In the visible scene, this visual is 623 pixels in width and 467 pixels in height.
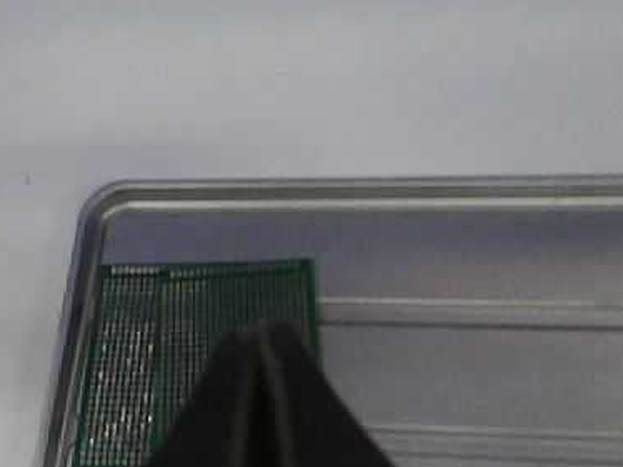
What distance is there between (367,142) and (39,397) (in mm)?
156

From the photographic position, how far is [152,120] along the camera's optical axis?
0.34m

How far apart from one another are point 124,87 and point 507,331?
0.18 meters

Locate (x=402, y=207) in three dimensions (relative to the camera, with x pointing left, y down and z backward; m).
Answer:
(-0.034, -0.010, -0.309)

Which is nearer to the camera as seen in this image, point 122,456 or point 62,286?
point 122,456

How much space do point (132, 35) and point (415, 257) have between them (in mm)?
162

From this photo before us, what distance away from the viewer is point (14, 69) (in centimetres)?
35.3

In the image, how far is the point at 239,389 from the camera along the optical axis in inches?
3.75

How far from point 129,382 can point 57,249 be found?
0.06 m

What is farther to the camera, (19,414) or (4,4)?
(4,4)

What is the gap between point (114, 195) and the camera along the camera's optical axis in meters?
0.31

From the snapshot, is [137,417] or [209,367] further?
[137,417]

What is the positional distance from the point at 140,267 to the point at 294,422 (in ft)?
0.75

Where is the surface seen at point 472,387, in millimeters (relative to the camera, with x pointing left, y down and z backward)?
(-53, 51, -282)

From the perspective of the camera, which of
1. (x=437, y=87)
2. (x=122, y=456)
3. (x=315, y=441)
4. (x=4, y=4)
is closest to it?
(x=315, y=441)

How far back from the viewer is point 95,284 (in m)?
0.30

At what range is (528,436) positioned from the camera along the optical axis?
277 mm

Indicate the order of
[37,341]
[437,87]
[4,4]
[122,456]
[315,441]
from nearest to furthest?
1. [315,441]
2. [122,456]
3. [37,341]
4. [437,87]
5. [4,4]

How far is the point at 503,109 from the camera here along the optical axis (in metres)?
0.33

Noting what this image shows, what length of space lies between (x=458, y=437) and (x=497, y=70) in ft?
0.48

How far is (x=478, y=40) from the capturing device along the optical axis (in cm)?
33.9

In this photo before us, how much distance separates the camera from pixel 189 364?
11.43 inches

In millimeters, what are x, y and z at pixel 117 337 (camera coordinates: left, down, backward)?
(70, 38, -296)
